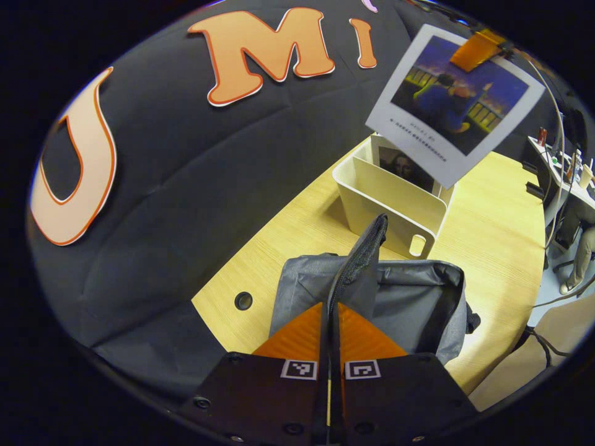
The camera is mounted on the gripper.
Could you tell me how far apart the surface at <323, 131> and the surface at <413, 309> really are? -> I get 59cm.
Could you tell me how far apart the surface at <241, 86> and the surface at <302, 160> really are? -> I get 32cm.
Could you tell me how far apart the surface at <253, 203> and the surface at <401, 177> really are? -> I get 38cm.
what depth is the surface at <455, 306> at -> It's about 25cm away.
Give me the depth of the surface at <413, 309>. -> It's 31cm away.
